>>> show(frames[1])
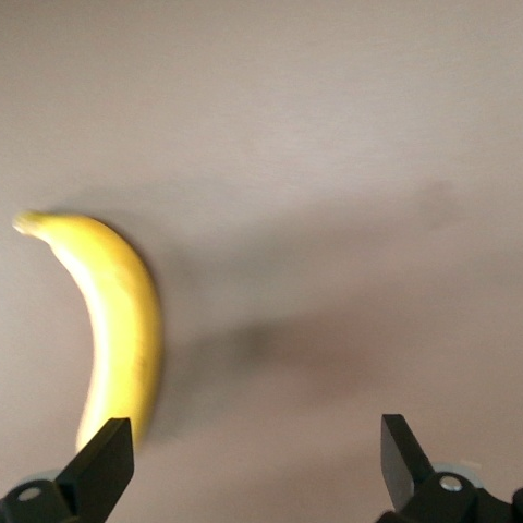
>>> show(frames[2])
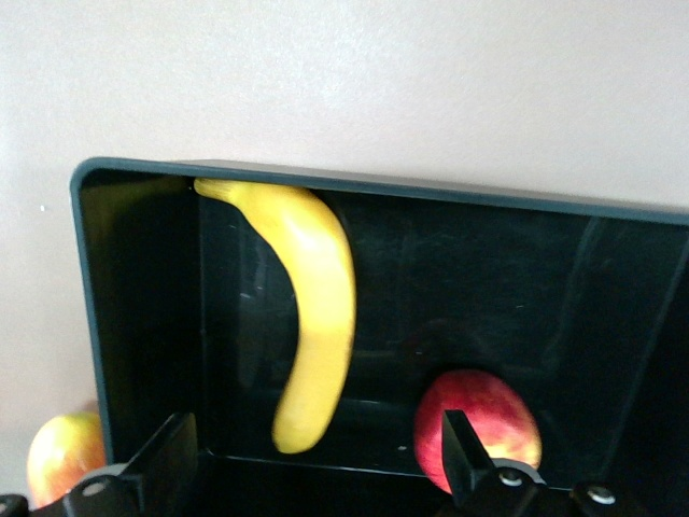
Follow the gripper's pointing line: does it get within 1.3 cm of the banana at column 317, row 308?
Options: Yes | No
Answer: No
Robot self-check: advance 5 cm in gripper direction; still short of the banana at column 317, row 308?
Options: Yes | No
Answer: Yes
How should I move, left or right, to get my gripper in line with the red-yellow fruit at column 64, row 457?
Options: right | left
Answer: left
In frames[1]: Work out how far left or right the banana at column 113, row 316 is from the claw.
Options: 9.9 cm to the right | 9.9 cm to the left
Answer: 9.9 cm to the left
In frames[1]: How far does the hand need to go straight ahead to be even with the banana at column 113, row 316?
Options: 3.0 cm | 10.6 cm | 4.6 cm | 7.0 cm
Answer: 10.6 cm
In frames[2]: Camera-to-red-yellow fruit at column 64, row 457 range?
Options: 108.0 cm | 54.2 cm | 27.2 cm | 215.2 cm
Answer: 27.2 cm
